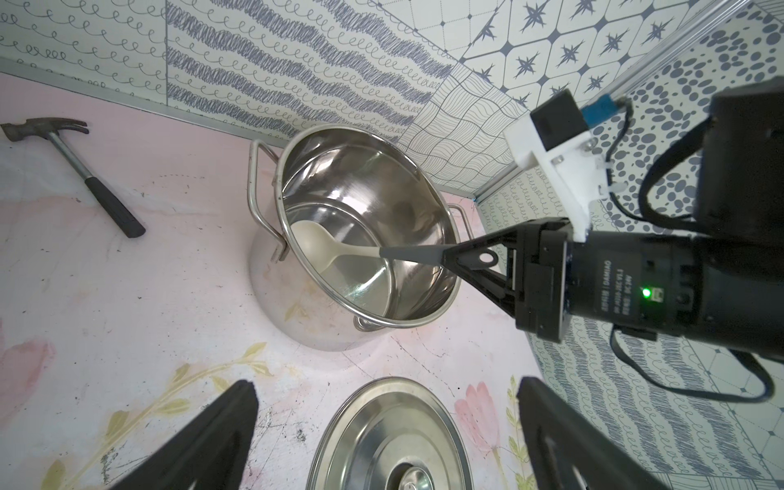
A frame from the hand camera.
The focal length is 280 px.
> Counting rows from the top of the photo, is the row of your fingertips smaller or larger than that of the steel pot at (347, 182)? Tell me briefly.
The row number is larger for the fingertips.
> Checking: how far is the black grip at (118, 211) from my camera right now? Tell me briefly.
Roughly 320 mm.
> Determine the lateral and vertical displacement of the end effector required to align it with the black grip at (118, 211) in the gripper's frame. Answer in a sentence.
Move 313 mm left and 30 mm down.
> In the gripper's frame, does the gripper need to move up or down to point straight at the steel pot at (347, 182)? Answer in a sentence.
You'd move down.
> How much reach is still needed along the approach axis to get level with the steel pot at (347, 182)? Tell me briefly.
398 mm or so.
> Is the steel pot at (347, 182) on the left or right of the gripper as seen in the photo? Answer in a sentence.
For the steel pot at (347, 182), it's left.
